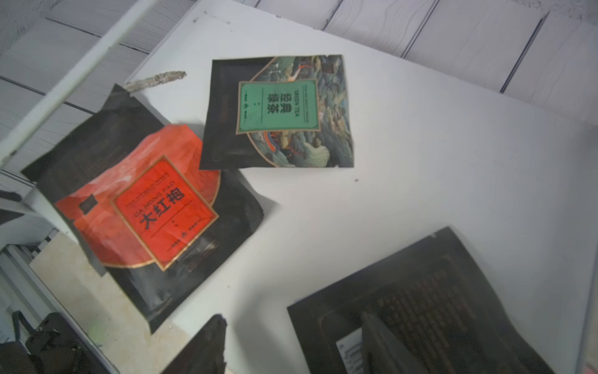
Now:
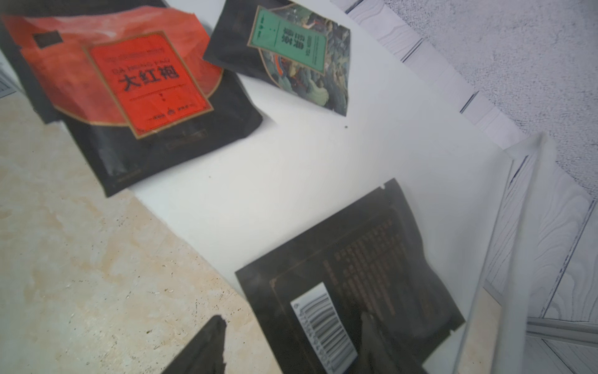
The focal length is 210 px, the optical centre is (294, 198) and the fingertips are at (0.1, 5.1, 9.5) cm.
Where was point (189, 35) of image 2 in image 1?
[185, 147]
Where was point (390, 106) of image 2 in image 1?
[406, 131]
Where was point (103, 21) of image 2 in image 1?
[120, 169]
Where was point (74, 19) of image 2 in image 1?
[101, 177]
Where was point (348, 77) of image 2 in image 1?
[349, 117]
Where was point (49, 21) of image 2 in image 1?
[86, 188]
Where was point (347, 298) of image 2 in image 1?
out of view
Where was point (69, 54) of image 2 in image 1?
[103, 211]
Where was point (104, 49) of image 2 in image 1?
[125, 196]
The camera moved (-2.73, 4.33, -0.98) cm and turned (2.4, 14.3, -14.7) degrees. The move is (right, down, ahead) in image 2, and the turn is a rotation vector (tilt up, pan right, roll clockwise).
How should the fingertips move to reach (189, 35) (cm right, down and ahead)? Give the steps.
In image 1: (185, 147)
Lens distortion: small, but non-square pixels can throw off triangulation
Depth: about 12.0 cm
Right of the camera: about -6.0 cm
Down from the camera: about -8.7 cm
Offset = (right, down, depth) - fingertips = (-6.0, -8.7, 12.0) - (0.1, 5.1, 9.5) = (-6.1, -13.8, 2.5) cm
Would the fingertips close on that exact spot? no
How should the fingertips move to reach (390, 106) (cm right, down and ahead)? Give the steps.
In image 1: (406, 131)
Lens distortion: small
Corrected for the turn = (406, 131) rotated by (-2.4, -14.3, 14.7) degrees = (356, 168)
Shift in y = 168 - 106 = 62 px
Pixels from centre = 168 - 198 = -30 px
Depth = (focal length * move down - pixels from centre * move ahead) / shift = (210 * 4.33 - (-30) * (-0.98)) / 62 = (909.3 - 29.4) / 62 = 879.9 / 62 = 14.2 cm
Right of the camera: about 6.5 cm
Down from the camera: about -5.8 cm
Offset = (right, down, depth) - fingertips = (6.5, -5.8, 14.2) - (0.1, 5.1, 9.5) = (6.4, -10.9, 4.7) cm
Would the fingertips close on that exact spot? no
